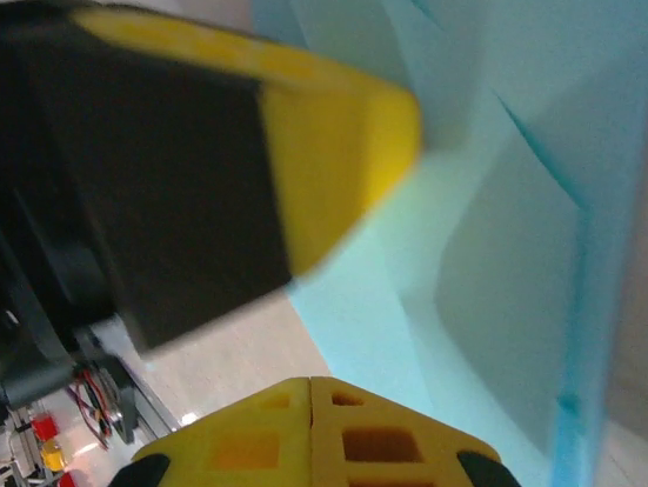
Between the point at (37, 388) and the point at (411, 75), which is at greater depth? point at (37, 388)
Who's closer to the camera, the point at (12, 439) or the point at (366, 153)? point at (366, 153)
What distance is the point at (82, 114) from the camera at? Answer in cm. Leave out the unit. 6.2
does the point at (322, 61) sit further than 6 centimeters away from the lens yes
